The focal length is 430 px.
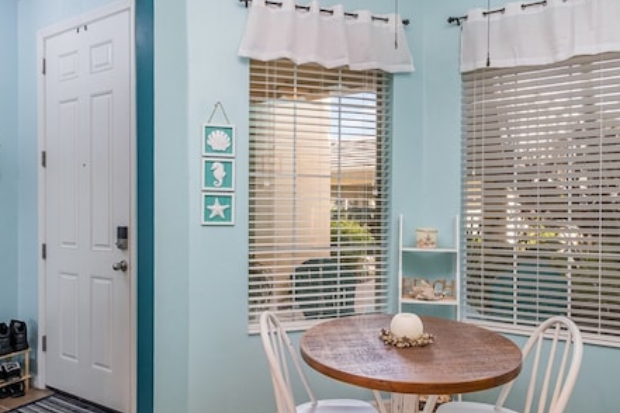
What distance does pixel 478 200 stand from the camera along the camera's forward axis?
8.47 ft

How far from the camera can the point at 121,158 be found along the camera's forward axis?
266cm

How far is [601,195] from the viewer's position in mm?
2247

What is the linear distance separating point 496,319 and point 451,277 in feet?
1.16

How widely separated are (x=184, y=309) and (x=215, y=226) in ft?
1.55

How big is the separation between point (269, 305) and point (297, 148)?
3.13 feet

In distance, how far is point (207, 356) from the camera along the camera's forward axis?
2.38 metres

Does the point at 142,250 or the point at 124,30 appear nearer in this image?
the point at 142,250

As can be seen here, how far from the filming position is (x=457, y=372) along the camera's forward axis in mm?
1292

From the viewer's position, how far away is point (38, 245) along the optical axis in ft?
10.1

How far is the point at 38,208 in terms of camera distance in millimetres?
3076

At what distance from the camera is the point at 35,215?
10.3 feet

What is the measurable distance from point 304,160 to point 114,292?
1.42 metres

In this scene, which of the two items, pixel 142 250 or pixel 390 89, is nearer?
pixel 142 250

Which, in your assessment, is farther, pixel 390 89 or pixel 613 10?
pixel 390 89

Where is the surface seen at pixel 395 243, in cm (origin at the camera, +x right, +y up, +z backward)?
(55, -24, -269)

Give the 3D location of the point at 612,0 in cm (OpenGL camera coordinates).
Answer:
(154, 105, -218)

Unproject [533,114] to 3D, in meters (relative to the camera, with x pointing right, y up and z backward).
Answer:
(1.28, 0.52, -2.43)

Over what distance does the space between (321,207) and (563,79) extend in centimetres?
153

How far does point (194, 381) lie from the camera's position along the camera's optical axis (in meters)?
2.35

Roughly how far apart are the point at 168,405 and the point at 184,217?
0.98 metres
